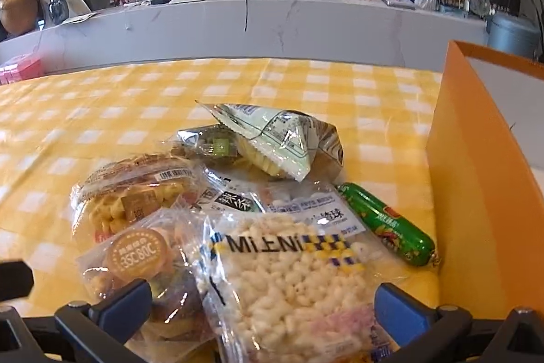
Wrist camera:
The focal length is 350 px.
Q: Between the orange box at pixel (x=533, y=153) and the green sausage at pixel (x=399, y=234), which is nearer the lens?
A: the green sausage
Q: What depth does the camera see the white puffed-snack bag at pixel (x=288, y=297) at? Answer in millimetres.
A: 150 mm
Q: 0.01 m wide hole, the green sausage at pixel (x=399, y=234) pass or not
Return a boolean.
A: false
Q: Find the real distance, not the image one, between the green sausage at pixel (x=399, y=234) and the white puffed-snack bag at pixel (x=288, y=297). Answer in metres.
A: 0.119 m
